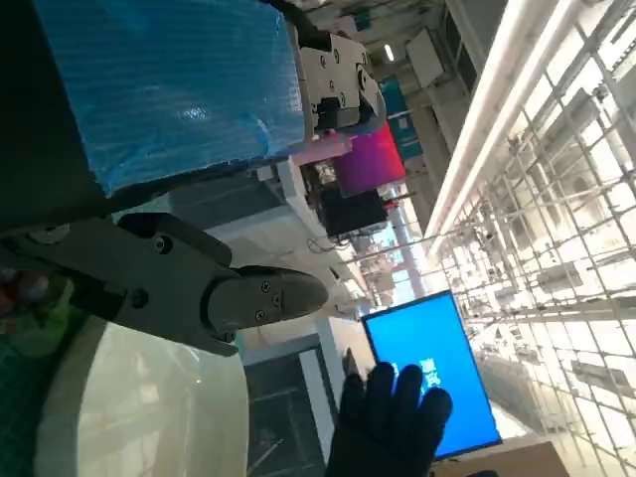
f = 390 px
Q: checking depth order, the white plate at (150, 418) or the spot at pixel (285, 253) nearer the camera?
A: the white plate at (150, 418)
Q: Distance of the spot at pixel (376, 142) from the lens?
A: 2003 millimetres
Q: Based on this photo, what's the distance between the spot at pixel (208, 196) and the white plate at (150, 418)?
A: 1782 millimetres
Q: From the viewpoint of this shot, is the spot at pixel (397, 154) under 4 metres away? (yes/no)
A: yes
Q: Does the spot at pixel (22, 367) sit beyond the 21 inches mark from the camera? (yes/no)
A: no
